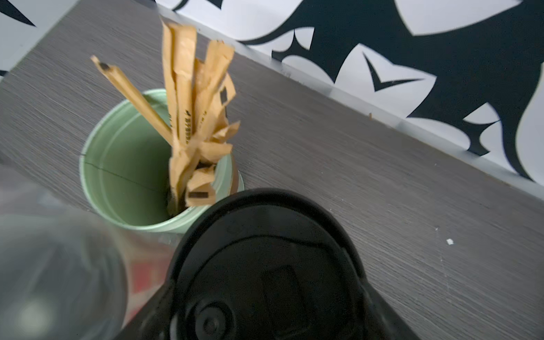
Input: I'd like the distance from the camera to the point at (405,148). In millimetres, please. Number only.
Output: 345
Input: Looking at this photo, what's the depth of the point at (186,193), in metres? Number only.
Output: 0.160
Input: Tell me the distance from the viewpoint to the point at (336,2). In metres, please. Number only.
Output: 0.274
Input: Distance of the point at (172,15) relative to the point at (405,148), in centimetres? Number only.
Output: 46.4
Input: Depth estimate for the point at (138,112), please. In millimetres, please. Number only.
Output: 195
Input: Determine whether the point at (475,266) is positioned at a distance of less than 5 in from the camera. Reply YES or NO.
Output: NO
